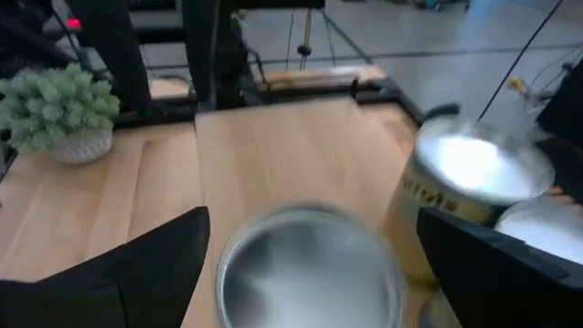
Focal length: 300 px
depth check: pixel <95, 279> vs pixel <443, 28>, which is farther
pixel <443, 28>

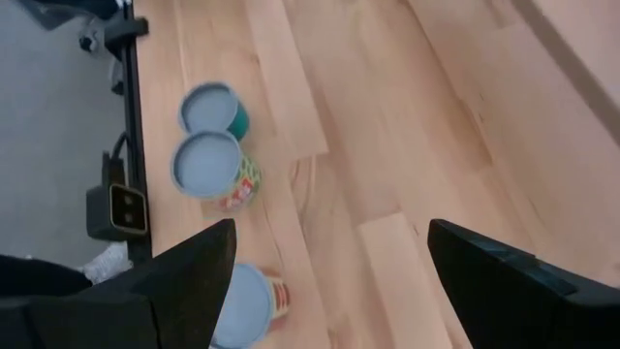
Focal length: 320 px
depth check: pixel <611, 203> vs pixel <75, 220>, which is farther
pixel <75, 220>

